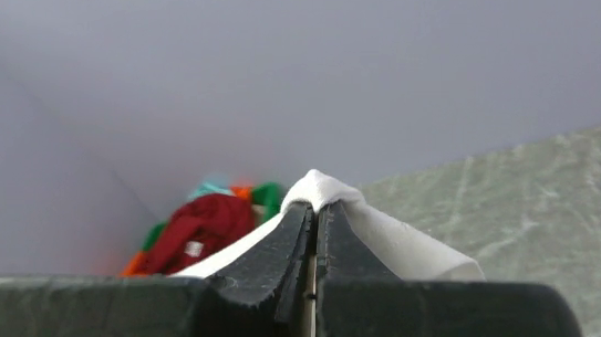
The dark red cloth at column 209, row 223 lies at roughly 867 mm from the camera.
